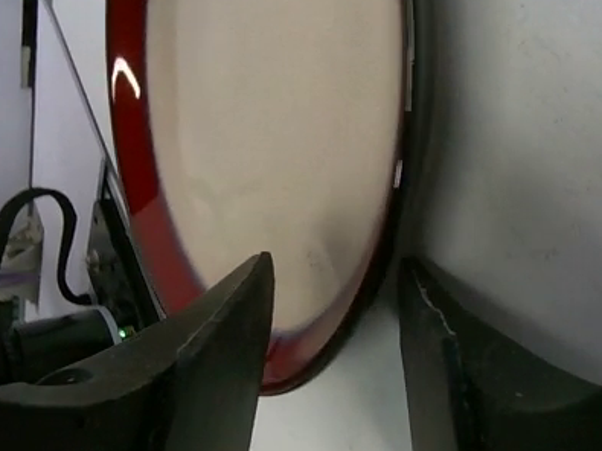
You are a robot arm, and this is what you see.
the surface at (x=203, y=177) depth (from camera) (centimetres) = 24.1
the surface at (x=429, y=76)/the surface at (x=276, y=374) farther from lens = surface at (x=276, y=374)
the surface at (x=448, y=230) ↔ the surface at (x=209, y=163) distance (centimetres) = 12.5
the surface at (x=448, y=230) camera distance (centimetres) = 13.5
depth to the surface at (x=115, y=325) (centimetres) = 34.3
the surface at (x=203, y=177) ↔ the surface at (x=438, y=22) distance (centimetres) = 13.4
